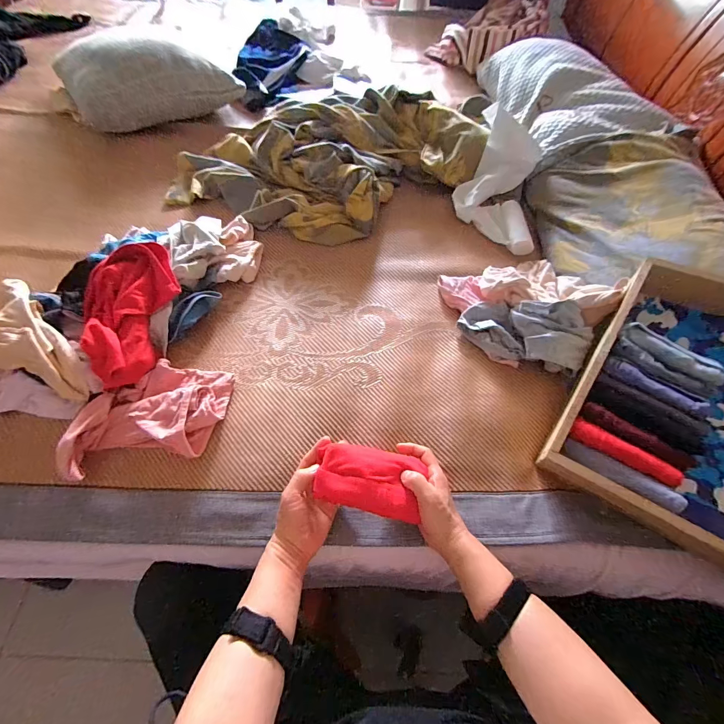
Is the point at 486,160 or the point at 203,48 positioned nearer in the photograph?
the point at 486,160

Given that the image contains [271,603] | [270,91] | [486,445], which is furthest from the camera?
[270,91]

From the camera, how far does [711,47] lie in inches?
32.85

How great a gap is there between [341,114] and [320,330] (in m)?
0.528

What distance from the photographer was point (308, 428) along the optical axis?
540 millimetres

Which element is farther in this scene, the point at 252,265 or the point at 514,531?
the point at 252,265

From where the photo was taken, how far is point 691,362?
1.608ft

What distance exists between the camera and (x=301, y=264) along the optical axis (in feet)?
2.351

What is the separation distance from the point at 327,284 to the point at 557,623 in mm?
596

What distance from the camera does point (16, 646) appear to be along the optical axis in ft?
2.576

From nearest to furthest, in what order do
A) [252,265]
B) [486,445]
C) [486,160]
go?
[486,445] < [252,265] < [486,160]

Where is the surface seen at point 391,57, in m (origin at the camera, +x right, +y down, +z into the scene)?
(0.103, -1.064, 1.221)

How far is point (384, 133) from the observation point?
81.3cm

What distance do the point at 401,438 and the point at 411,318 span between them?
236 millimetres

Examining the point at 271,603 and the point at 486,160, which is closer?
the point at 271,603

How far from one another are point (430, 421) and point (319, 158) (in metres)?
0.588

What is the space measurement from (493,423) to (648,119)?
32.91 inches

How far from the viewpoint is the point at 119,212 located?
2.633ft

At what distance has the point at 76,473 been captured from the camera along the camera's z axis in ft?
1.545

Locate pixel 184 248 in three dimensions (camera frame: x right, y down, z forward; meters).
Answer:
(-0.327, -0.208, 0.643)

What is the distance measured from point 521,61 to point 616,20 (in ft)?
1.770

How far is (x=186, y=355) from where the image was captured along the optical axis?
1.911 ft

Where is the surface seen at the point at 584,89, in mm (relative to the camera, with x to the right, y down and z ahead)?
(556, -681, 874)
